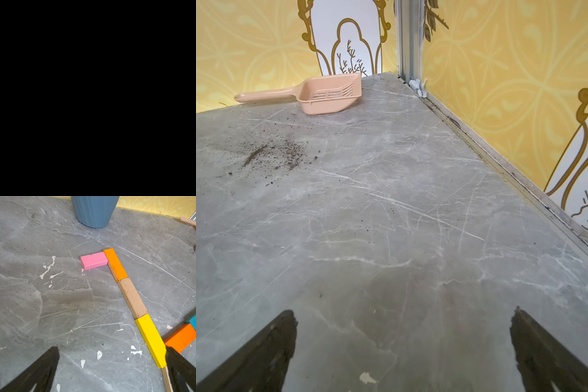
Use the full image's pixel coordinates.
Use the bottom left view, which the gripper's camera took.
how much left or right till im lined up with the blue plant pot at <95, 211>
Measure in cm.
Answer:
3.6 to the left
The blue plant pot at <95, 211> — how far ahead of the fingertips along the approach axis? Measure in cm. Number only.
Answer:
26.1
